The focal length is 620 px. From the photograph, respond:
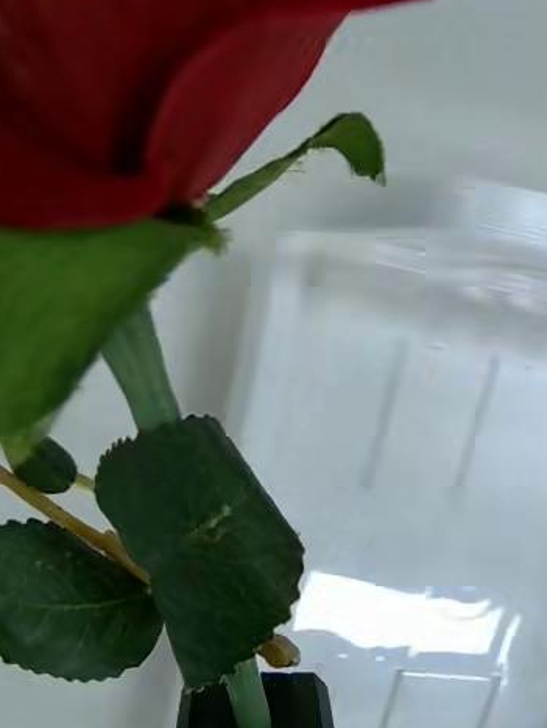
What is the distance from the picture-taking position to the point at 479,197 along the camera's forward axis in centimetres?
27.8

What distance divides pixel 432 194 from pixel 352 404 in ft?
0.329

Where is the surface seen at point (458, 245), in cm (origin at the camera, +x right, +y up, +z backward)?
(8.3, 5.3, -28.1)

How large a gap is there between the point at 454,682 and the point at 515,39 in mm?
321

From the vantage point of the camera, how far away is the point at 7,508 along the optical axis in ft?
0.915

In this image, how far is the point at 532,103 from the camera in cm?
27.2

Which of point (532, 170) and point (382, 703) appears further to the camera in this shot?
point (382, 703)

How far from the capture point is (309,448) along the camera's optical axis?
29.3 cm

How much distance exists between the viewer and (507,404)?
0.301m

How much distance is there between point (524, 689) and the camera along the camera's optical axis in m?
0.346

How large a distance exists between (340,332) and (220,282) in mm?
59

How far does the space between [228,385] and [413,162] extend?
0.416ft

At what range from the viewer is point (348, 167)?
264 mm

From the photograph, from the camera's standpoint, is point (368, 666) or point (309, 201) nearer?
point (309, 201)

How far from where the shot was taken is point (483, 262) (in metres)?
0.284

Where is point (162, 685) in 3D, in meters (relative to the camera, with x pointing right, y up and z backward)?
(-0.059, -0.171, -0.315)

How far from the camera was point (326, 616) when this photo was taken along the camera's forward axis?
31.6 cm

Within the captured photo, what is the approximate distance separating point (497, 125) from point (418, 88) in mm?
39

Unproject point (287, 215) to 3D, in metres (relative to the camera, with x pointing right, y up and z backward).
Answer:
(0.006, 0.064, -0.267)

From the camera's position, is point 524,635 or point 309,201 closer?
point 309,201

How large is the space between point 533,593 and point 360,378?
160 millimetres
